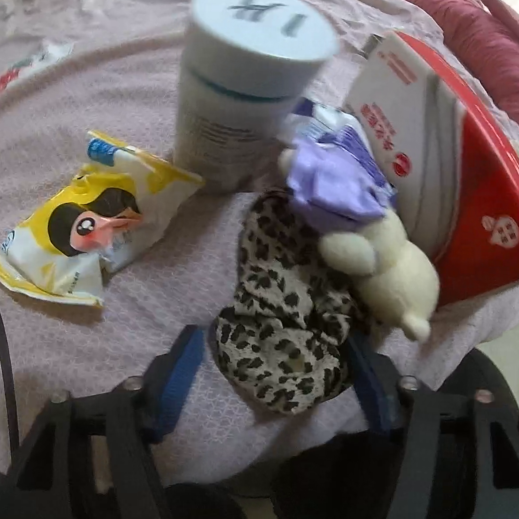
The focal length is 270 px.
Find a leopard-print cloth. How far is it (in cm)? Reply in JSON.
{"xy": [282, 332], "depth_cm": 10.7}
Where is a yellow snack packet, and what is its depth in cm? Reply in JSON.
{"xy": [120, 202], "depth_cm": 10.9}
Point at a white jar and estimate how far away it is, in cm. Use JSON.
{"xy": [257, 44], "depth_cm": 5.5}
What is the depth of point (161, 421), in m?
0.064
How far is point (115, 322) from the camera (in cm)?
10.2
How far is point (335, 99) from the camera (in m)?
0.200
